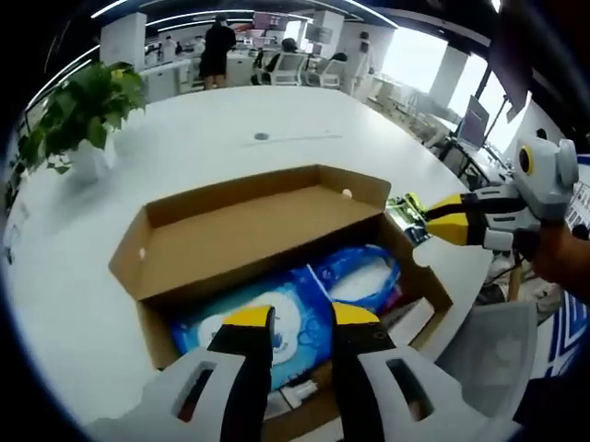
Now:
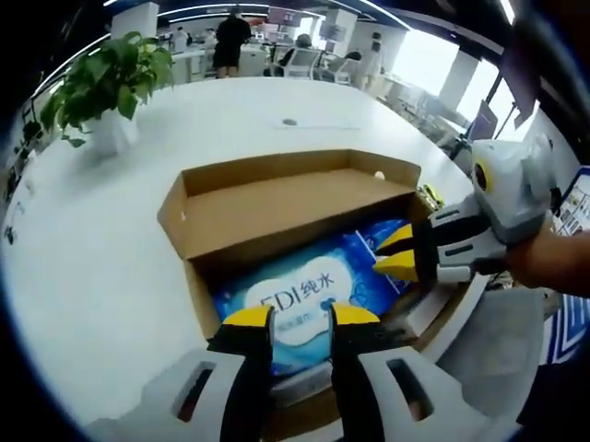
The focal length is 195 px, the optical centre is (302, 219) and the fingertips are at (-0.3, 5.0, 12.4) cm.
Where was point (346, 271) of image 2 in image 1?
[295, 306]
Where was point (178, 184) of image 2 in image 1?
[138, 221]
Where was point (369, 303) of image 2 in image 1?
[320, 338]
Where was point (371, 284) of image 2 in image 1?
[323, 320]
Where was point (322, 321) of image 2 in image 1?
[279, 353]
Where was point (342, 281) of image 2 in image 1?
[291, 317]
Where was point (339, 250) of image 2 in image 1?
[289, 284]
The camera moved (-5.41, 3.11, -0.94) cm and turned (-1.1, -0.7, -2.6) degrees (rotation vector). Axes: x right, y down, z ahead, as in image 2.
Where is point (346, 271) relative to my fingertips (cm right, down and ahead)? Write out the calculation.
In image 1: (295, 306)
Lens distortion: small
With the camera's turn undone = (295, 306) rotated by (1.1, 0.7, 2.6) degrees = (294, 301)
Disparity in x = 294 - 346 = -52 px
Pixels from centre = 294 - 302 = -8 px
Depth = (focal length · move right - pixels from centre · move ahead) / disparity = (195 · (-5.41) - (-8) · (-0.94)) / (-52) = (-1054.95 - 7.52) / (-52) = -1062.47 / (-52) = 20.4 cm
Right of the camera ≈ 4.8 cm
Down from the camera ≈ 5.7 cm
Offset = (right, down, depth) - fingertips = (4.8, 5.7, 20.4) - (-0.3, 5.0, 12.4) = (5.1, 0.7, 8.0) cm
Between the fingers? no
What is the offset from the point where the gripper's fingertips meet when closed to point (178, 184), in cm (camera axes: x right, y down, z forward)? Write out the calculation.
In image 1: (138, 221)
Lens distortion: too large to triangulate
Depth ≈ 19.2 cm
Right of the camera ≈ -14.5 cm
Down from the camera ≈ -4.0 cm
Offset = (right, down, depth) - fingertips = (-14.5, -4.0, 19.2) - (-0.3, 5.0, 12.4) = (-14.2, -9.0, 6.8) cm
Between the fingers? no
